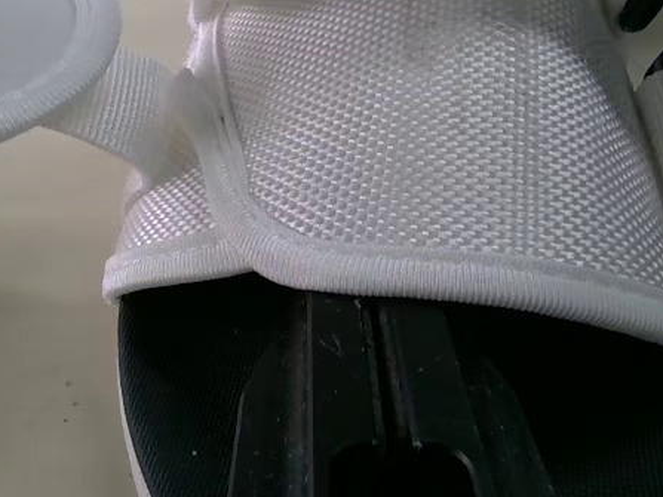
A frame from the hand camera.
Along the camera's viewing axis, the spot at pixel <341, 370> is 6 cm out.
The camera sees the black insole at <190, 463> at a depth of 9 cm.
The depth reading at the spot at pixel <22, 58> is 9 cm.
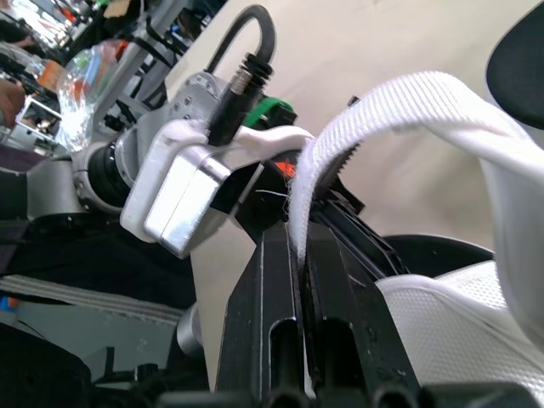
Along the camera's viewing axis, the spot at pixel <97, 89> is 110 cm out.
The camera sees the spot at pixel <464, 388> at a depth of 5 cm.
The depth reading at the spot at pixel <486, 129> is 6 cm.
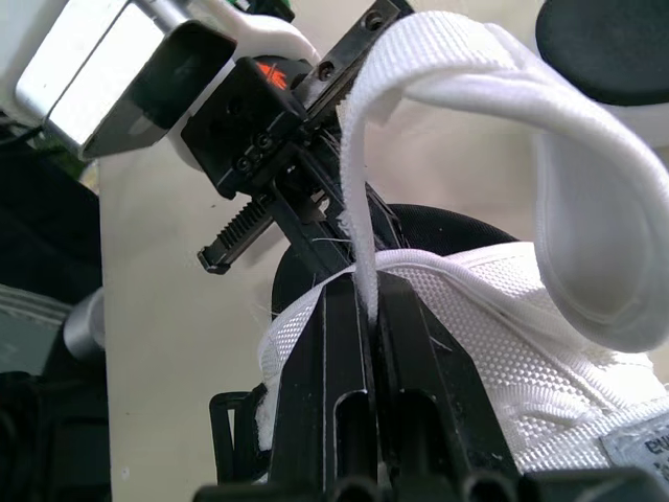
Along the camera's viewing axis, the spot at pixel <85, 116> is 8 cm out.
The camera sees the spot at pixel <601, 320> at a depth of 8 cm.
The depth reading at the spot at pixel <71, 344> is 34 cm.
